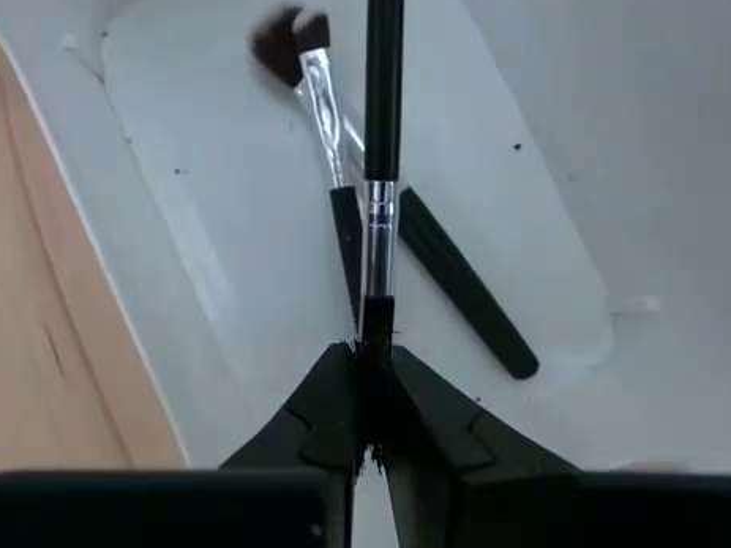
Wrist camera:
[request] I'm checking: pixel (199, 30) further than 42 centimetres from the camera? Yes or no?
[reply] no
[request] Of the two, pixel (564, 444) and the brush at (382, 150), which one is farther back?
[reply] pixel (564, 444)
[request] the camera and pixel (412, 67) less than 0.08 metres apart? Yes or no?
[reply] no
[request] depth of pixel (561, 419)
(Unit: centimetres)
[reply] 16.8 centimetres
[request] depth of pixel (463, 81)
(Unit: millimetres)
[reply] 176 millimetres
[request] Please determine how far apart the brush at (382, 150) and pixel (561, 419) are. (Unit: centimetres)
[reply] 11.9 centimetres
